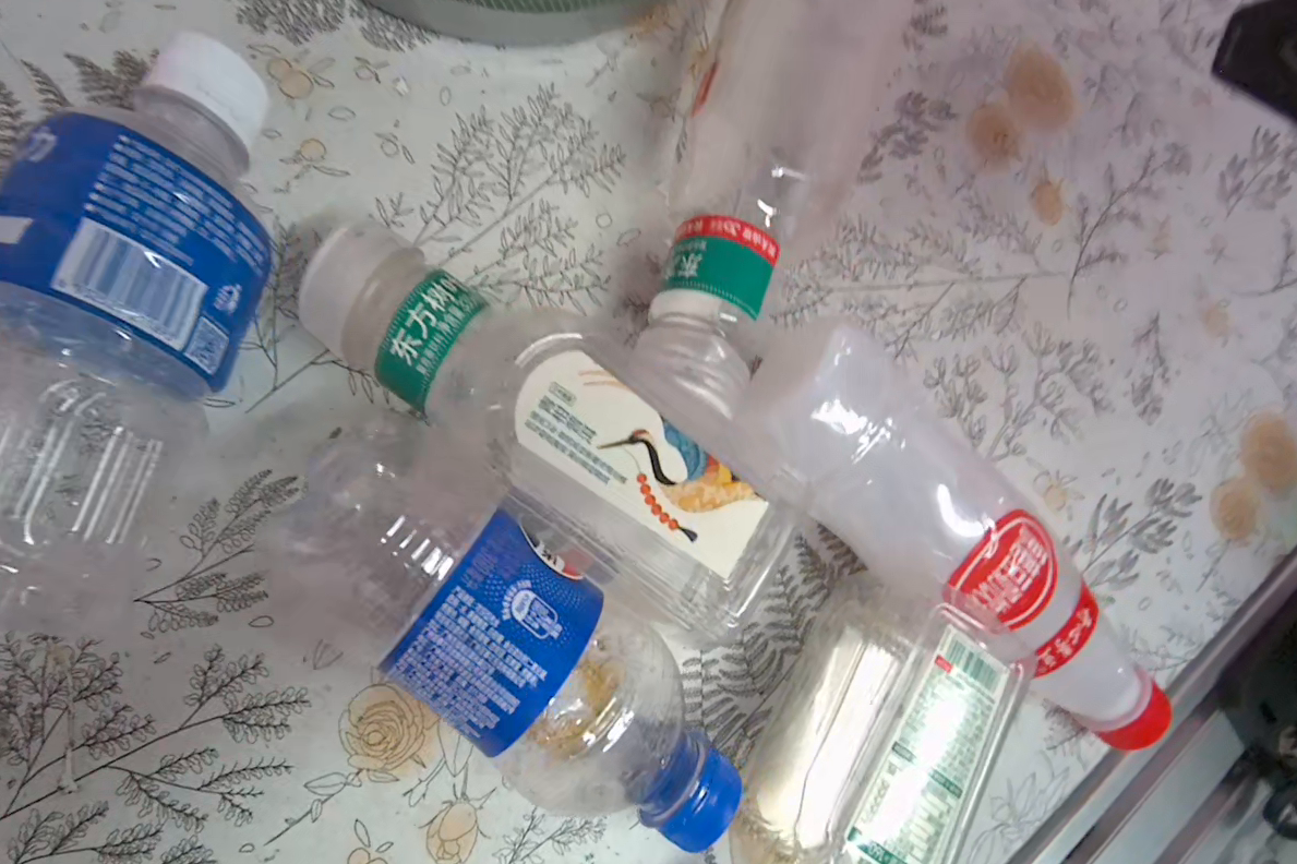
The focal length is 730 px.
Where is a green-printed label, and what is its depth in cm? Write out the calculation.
Location: (439, 307)
Endpoints: (391, 390), (457, 281)
Size in the image = sqrt((457 - 391)**2 + (390 - 281)**2) = 127 px
True size ~ 3.7 cm
Depth = focal length * true size / size in the image = 730 * 3.7 / 127 = 21.3 cm
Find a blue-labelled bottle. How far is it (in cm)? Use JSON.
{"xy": [119, 256], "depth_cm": 18.3}
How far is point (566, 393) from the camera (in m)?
0.210
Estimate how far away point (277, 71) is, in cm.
26.3
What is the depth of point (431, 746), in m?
0.243
